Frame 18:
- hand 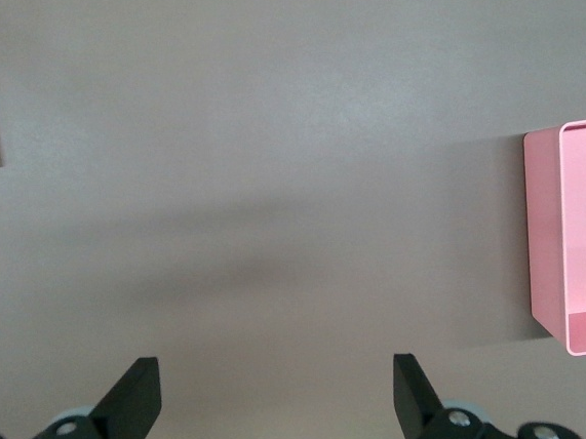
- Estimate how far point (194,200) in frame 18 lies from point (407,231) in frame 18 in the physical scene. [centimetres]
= 33.6
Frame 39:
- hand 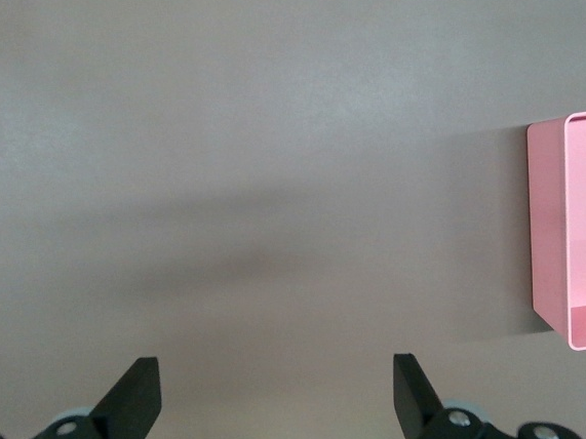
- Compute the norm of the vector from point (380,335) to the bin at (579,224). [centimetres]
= 35.6
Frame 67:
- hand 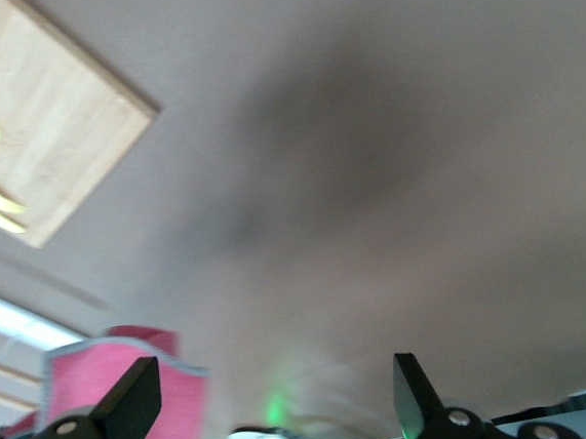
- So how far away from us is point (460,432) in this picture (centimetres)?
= 9.7
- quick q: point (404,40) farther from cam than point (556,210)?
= no
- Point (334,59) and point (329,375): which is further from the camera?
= point (329,375)
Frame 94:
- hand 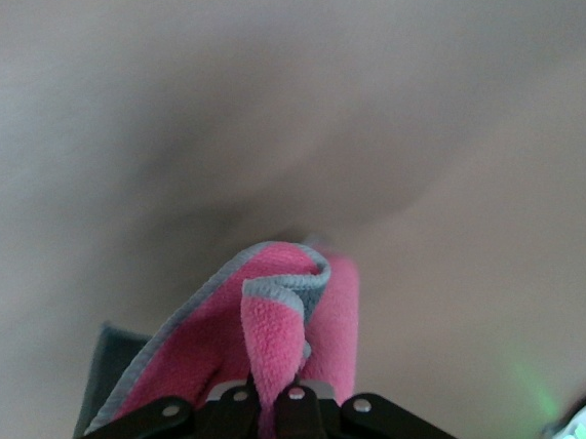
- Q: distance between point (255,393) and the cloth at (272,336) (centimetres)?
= 1.7
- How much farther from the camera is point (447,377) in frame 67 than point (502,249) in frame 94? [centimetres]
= 36.5
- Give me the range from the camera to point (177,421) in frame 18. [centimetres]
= 68.2
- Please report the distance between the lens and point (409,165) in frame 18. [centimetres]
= 60.5
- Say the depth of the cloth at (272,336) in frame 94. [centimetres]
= 12.6
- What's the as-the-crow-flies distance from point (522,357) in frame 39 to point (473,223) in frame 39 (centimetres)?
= 25.1
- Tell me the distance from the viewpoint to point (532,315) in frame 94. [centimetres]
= 39.4
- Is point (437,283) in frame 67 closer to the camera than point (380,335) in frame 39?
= yes
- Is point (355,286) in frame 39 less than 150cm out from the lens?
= yes
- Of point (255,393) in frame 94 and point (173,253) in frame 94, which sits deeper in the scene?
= point (173,253) in frame 94
